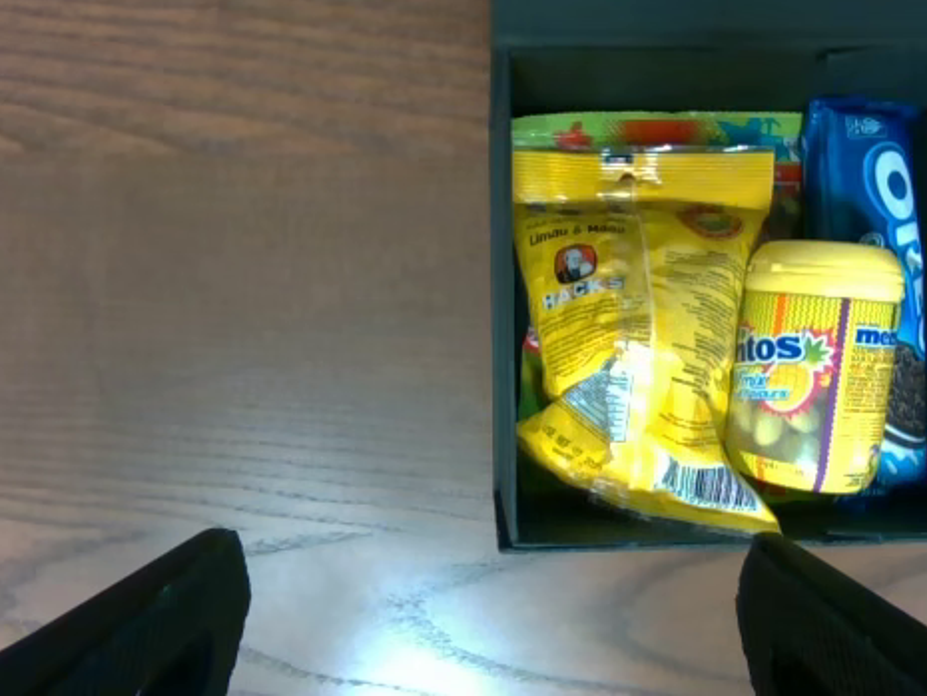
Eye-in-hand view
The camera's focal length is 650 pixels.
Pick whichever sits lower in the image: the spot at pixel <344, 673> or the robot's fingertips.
In the image, the spot at pixel <344, 673> appears lower than the robot's fingertips.
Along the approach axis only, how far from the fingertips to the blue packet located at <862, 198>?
About 0.199 m along the axis.
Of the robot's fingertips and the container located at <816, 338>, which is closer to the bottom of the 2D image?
The robot's fingertips are nearer the bottom of the 2D image than the container located at <816, 338>.
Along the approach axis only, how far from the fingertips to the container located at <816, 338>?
About 0.139 m along the axis.
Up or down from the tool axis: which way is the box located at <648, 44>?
In the gripper's own frame, pointing straight at the box located at <648, 44> requires the gripper to move up.
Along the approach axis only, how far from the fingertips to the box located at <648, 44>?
About 0.181 m along the axis.
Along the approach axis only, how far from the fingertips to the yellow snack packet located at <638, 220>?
About 0.186 m along the axis.
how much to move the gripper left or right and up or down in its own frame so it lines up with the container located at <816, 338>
Move the gripper 0.119 m to the right and 0.030 m down.
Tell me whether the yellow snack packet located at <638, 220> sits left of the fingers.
no
